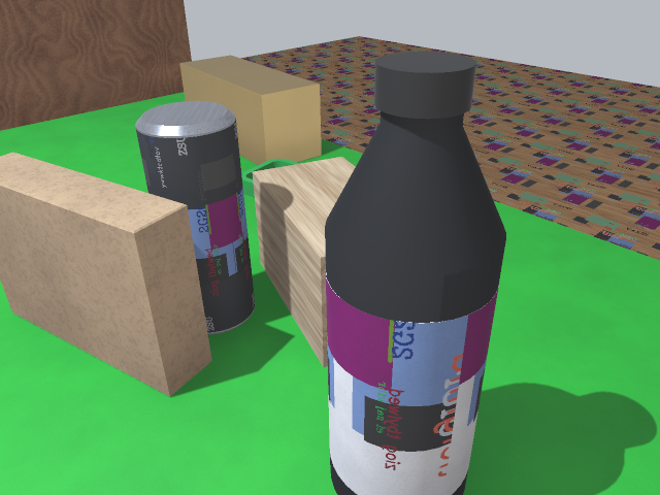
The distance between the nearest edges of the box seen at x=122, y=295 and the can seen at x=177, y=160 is 10 mm.
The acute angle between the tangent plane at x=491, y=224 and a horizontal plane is 63°.
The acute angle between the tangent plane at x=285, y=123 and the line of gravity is 0°.
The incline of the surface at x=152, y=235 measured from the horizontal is 90°.
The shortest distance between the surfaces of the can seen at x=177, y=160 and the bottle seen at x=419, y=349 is 105 mm.
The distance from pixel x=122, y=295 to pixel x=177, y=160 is 74 mm.
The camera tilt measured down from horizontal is 30°.
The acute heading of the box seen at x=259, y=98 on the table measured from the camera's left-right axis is 53°.
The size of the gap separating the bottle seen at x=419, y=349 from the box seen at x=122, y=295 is 93 mm.
